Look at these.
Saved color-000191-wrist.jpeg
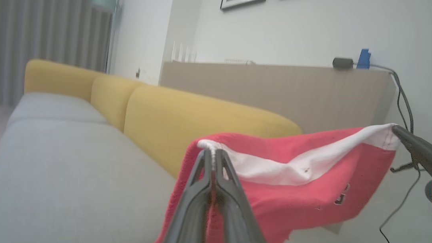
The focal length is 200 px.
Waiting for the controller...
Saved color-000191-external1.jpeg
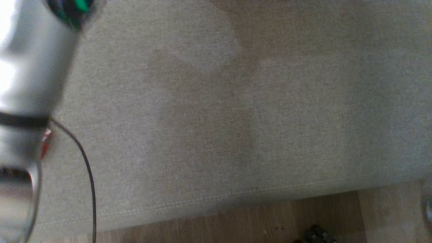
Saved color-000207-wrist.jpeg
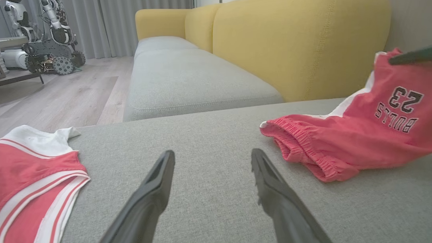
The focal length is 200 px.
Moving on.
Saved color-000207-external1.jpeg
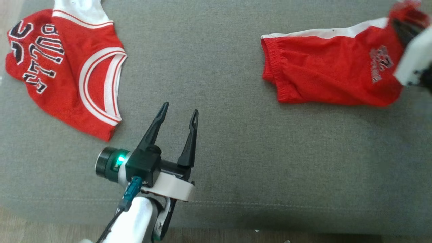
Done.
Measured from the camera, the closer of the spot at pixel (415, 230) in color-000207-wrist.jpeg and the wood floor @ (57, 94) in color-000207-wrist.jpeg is the spot at pixel (415, 230) in color-000207-wrist.jpeg.
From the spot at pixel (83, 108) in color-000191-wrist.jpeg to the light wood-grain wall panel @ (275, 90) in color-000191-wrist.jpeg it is 158.4 centimetres.
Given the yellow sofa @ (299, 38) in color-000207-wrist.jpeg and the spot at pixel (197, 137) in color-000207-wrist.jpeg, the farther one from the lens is the yellow sofa @ (299, 38) in color-000207-wrist.jpeg.
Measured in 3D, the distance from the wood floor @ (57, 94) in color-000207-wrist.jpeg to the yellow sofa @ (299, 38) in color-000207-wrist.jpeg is 195.0 centimetres.
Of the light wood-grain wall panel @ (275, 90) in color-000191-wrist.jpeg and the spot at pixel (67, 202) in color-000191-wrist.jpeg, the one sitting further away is the light wood-grain wall panel @ (275, 90) in color-000191-wrist.jpeg.
